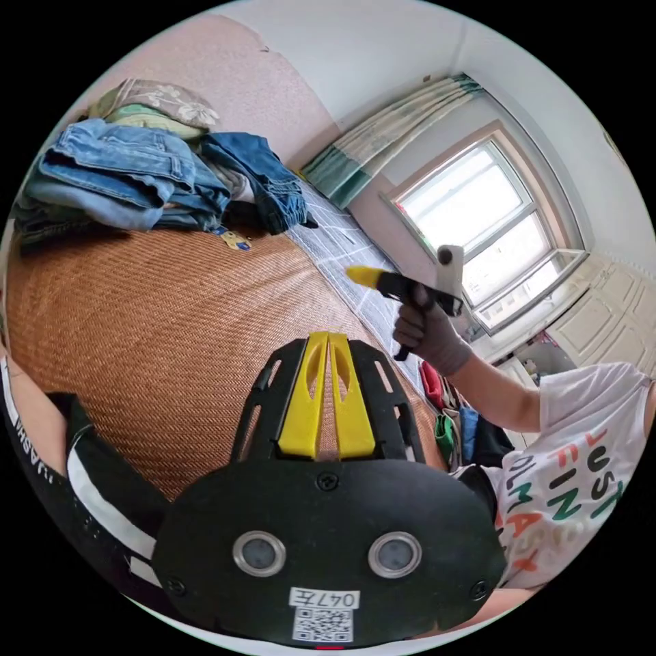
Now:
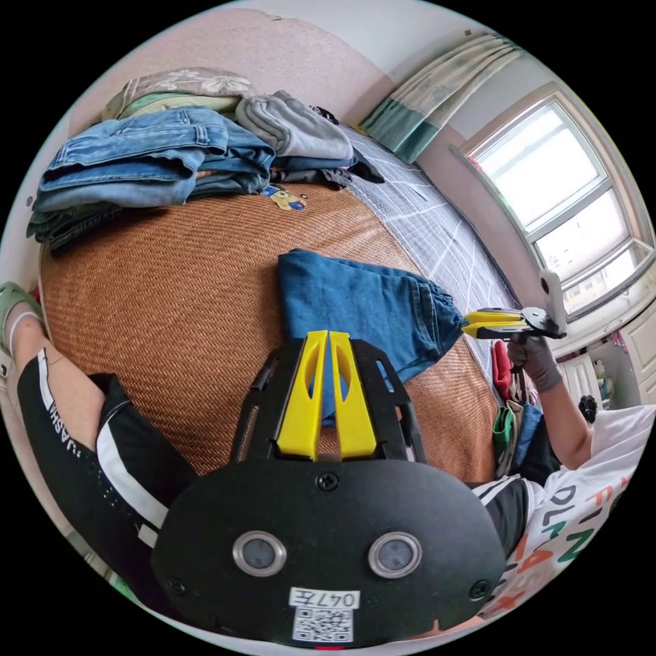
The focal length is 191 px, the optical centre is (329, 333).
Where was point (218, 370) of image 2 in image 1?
[179, 393]
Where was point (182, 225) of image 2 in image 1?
[143, 252]
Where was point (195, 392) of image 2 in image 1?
[159, 414]
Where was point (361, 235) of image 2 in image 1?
[297, 275]
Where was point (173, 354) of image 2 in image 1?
[136, 376]
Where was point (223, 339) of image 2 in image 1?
[183, 364]
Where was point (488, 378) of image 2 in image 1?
[420, 393]
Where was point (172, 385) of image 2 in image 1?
[136, 407]
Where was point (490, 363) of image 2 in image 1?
[419, 380]
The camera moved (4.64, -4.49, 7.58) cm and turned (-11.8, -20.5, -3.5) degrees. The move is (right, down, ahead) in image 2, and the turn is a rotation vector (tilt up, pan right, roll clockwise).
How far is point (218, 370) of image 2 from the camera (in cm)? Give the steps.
Match in image 1: (179, 393)
Lens distortion: too large to triangulate
Estimated depth ≈ 36.0 cm
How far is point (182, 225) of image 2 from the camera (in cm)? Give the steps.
Match in image 1: (143, 252)
Lens distortion: too large to triangulate
Estimated depth ≈ 39.7 cm
